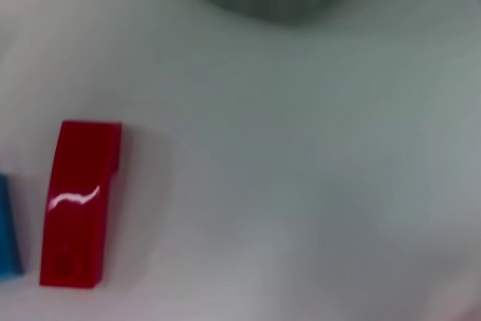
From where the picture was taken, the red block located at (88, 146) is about 19.0 cm away.
